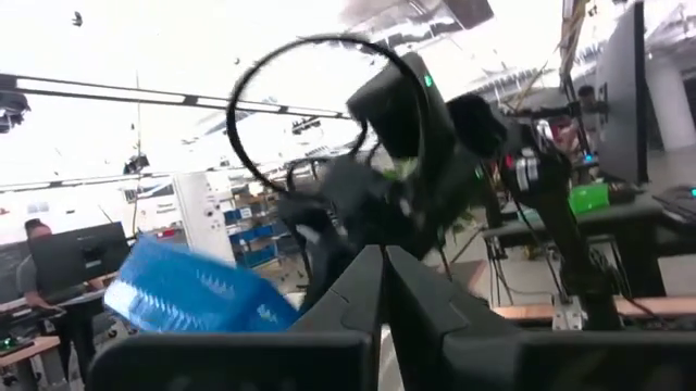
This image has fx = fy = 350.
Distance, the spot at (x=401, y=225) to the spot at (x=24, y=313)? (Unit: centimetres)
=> 326 centimeters
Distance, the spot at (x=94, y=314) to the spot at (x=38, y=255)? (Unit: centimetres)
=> 59 centimeters
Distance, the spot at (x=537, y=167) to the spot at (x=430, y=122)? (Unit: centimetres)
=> 31 centimeters
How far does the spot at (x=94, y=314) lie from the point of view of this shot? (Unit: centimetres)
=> 275 centimeters
